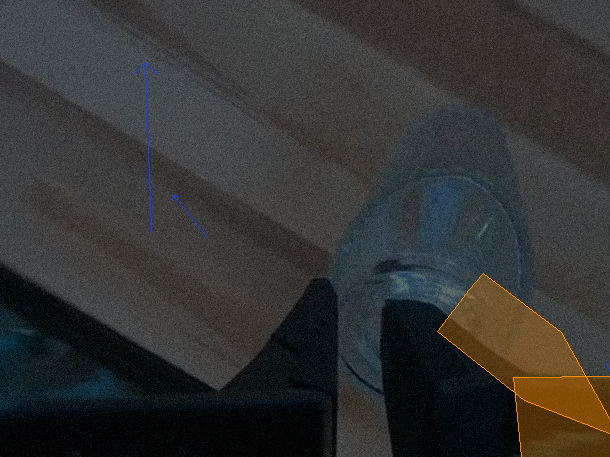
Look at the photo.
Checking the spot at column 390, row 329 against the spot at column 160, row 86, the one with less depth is the spot at column 390, row 329.
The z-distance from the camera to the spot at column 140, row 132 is 218 mm.
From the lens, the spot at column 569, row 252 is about 207 mm away.
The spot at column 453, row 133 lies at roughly 196 mm from the camera.
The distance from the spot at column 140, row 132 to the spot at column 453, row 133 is 142 mm.
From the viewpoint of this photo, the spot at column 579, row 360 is 218 mm away.
